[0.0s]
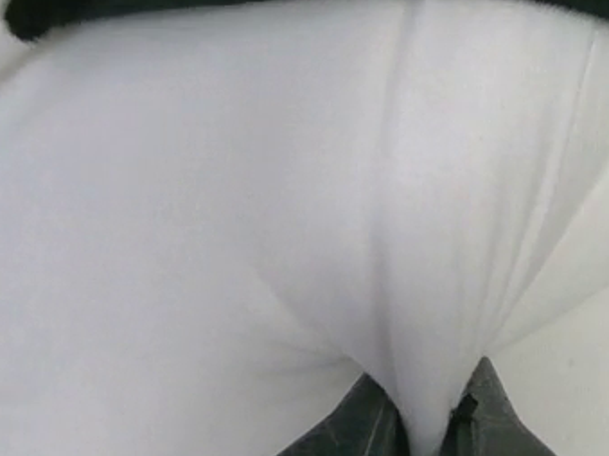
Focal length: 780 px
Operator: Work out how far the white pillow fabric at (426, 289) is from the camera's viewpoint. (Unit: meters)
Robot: 0.224
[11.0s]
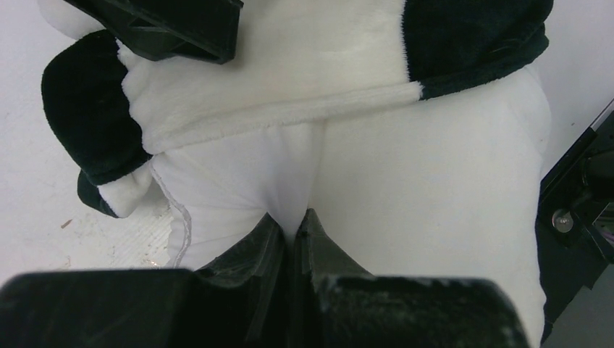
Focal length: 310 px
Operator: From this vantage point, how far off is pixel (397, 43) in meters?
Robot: 0.166
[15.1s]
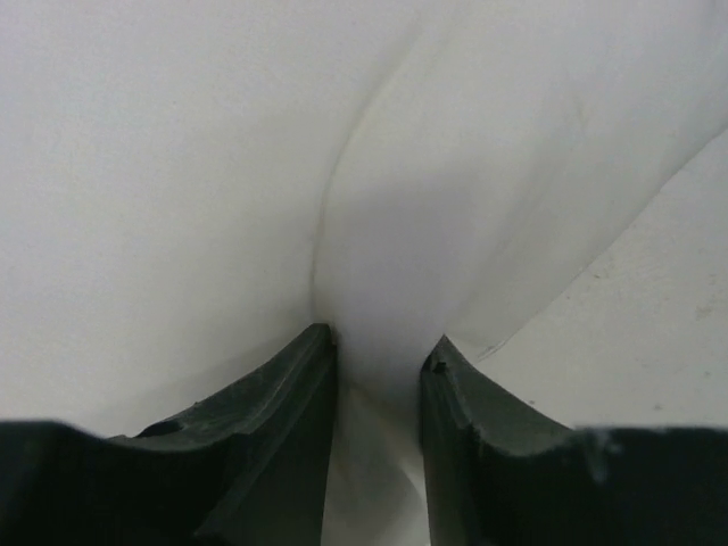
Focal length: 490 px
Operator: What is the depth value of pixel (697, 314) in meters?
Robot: 0.333
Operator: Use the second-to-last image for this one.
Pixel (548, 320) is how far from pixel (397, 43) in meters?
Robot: 0.414
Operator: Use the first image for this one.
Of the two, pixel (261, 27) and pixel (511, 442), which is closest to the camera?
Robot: pixel (511, 442)
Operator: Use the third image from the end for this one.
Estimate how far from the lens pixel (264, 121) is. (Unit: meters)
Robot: 0.250
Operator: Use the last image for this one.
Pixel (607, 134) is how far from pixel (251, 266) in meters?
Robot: 0.247
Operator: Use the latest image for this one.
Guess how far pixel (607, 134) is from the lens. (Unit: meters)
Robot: 0.317
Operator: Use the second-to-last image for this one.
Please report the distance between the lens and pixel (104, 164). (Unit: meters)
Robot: 0.173
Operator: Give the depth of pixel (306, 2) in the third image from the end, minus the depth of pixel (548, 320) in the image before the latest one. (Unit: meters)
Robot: -0.136
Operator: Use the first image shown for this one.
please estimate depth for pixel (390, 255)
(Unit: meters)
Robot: 0.226
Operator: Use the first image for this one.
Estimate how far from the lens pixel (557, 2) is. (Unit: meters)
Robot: 0.235
